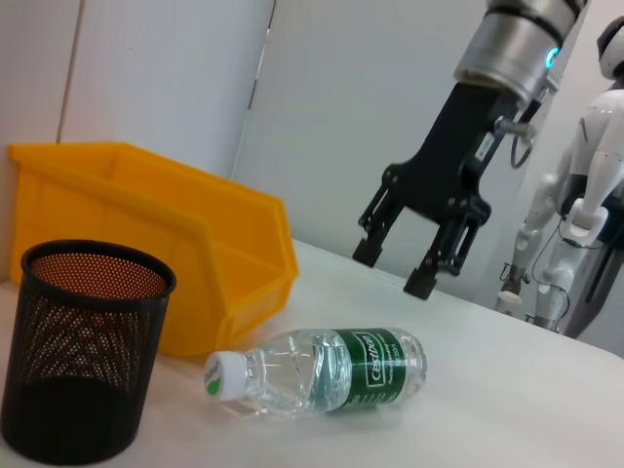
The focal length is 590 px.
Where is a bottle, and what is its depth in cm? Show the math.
Location: (318, 370)
Edges: (313, 328), (317, 413)
Apparent size = sqrt((317 - 313)**2 + (413 - 328)**2) = 85 px
Physical size ~ 6.1 cm
Depth = focal length * physical size / apparent size = 590 * 6.1 / 85 = 42.3 cm
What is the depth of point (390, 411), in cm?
48.3
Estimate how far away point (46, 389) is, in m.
0.319
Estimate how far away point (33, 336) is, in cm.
31.1
